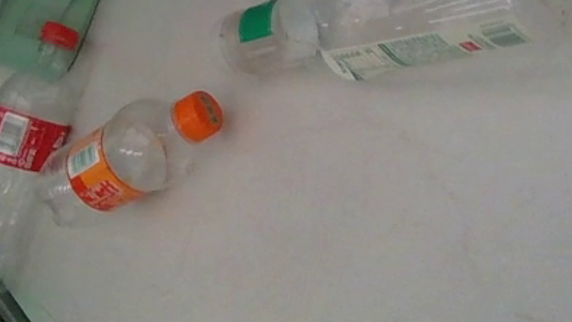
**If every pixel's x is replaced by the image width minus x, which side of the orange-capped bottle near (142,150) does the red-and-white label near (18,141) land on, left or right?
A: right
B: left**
A

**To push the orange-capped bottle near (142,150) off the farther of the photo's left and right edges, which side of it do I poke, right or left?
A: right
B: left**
B

